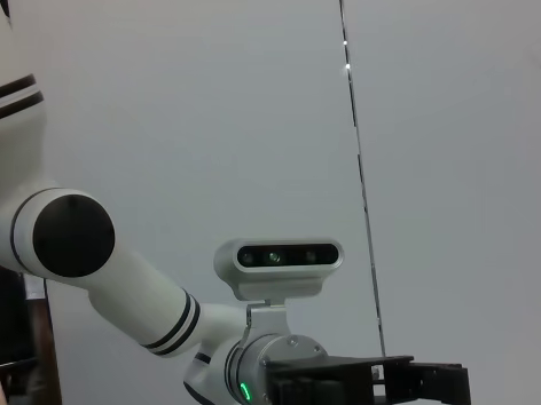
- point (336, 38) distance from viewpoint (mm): 817
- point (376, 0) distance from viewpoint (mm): 815
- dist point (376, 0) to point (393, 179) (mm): 209
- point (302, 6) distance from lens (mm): 814
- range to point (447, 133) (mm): 823
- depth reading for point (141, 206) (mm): 823
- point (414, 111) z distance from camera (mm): 821
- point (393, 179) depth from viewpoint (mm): 823
